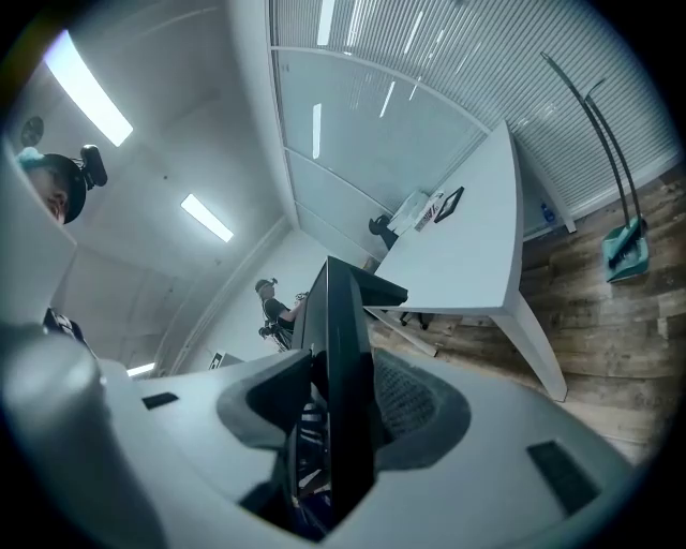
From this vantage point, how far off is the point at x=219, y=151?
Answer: 154.5cm.
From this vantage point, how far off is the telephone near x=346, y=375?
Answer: 8.8cm.
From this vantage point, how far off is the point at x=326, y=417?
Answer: 7.1cm.
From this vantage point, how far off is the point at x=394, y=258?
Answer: 90.5cm.
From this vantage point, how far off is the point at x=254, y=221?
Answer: 297.0cm.
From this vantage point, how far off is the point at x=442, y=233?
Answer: 50.6cm.
